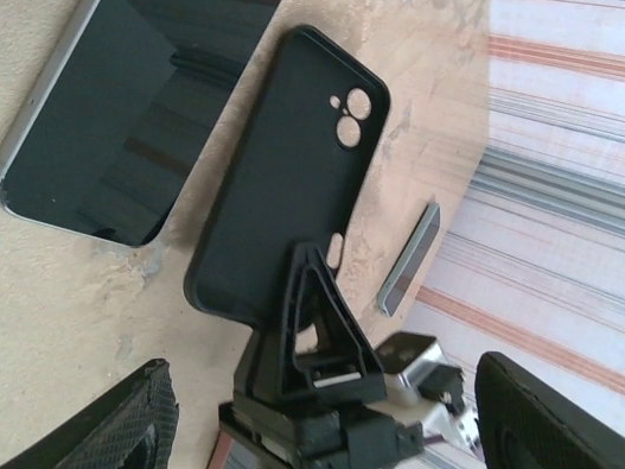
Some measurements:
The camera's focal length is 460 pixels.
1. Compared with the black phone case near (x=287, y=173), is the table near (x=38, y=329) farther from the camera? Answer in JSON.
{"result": false}
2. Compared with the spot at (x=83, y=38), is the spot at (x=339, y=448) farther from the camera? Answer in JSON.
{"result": true}
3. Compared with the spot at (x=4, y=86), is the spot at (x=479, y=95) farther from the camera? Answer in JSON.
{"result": true}
